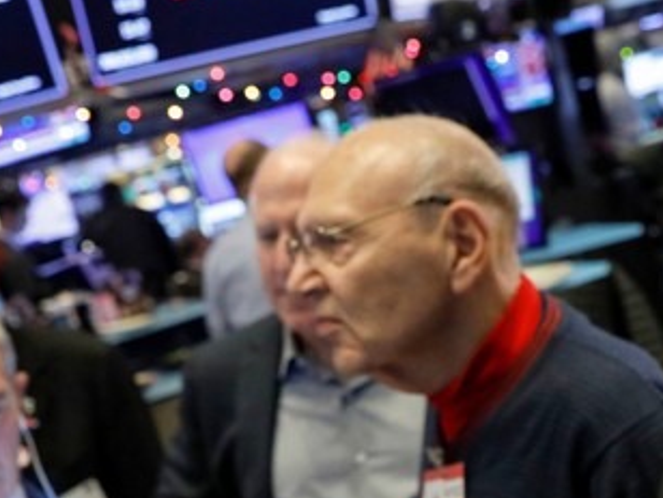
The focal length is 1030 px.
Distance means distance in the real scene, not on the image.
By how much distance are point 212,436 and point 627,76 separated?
874cm

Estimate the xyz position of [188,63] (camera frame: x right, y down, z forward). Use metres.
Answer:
(-0.50, -0.66, 3.83)

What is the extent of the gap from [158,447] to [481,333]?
1797 mm

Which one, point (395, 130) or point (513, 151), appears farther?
point (513, 151)

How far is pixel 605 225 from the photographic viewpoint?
6029mm

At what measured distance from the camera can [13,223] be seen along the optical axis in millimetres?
6565

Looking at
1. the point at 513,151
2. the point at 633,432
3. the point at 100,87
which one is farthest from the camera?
the point at 513,151

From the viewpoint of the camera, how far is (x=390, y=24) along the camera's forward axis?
4228mm

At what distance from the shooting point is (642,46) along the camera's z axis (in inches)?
429

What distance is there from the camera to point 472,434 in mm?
1559

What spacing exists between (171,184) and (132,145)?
170 cm

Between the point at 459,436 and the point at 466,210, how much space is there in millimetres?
362

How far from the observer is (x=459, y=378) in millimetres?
1619

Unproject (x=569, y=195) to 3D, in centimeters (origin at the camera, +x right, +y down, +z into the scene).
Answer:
(148, -34, 628)

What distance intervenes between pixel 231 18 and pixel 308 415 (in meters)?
2.14

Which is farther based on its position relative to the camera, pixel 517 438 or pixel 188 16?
pixel 188 16

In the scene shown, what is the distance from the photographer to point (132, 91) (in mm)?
3794

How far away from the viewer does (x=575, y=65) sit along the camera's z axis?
246 inches

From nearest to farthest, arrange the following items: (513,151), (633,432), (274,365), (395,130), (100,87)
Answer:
(633,432) < (395,130) < (274,365) < (100,87) < (513,151)

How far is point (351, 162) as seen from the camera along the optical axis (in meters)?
1.70

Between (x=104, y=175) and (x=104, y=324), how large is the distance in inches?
169

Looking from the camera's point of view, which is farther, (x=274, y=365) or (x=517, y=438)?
(x=274, y=365)

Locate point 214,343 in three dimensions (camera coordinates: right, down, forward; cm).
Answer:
(-26, 22, 239)
